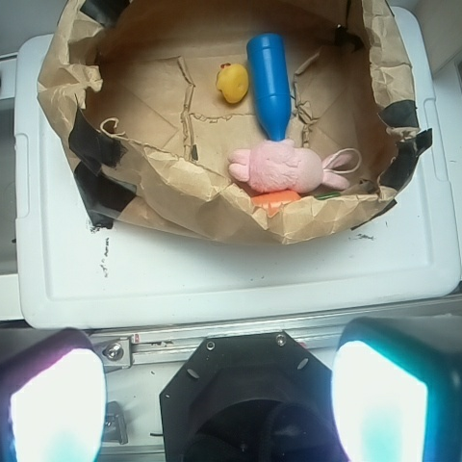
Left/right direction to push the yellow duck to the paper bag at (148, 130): left.
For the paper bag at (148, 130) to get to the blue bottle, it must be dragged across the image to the right.
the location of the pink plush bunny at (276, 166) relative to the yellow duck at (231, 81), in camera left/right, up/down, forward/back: 3.4 cm to the right, 8.1 cm down and 2.6 cm back
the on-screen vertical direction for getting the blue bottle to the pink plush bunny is down
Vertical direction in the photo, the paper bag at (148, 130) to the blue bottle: up.
